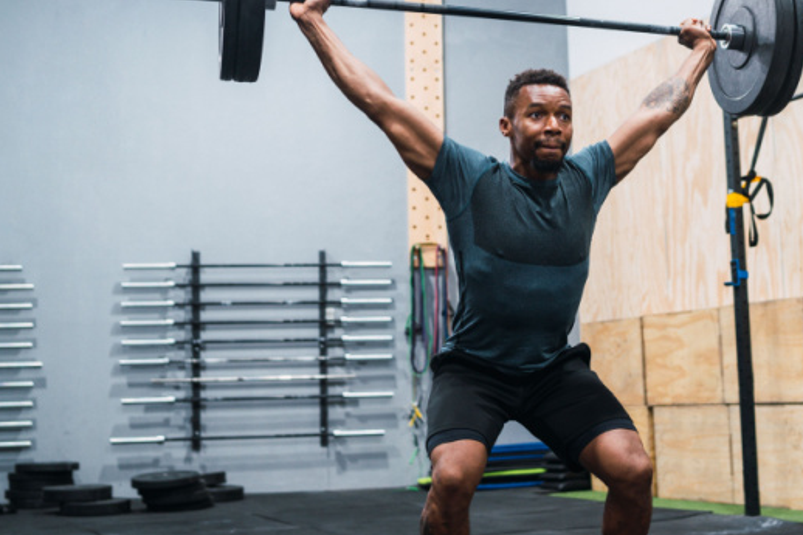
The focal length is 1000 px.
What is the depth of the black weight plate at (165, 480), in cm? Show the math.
Edges: (130, 483), (200, 476)
Actual span: about 34.4 cm
Span in the image = sqrt((200 - 130)^2 + (483 - 476)^2) = 70 px
Depth = focal length * actual span / span in the image = 1000 * 34.4 / 70 = 491.4 cm
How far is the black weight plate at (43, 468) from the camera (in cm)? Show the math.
Edges: (14, 468), (79, 466)
Actual span: about 34.0 cm
Span in the image = sqrt((79 - 14)^2 + (468 - 466)^2) = 65 px
Depth = focal length * actual span / span in the image = 1000 * 34.0 / 65 = 523.1 cm
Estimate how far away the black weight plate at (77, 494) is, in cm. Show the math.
Edges: (42, 497), (112, 493)
Actual span: about 34.2 cm
Span in the image = sqrt((112 - 42)^2 + (497 - 493)^2) = 70 px
Depth = focal length * actual span / span in the image = 1000 * 34.2 / 70 = 488.6 cm
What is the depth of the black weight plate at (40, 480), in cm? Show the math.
Edges: (7, 481), (73, 480)
Actual span: about 34.1 cm
Span in the image = sqrt((73 - 7)^2 + (481 - 480)^2) = 66 px
Depth = focal length * actual span / span in the image = 1000 * 34.1 / 66 = 516.7 cm
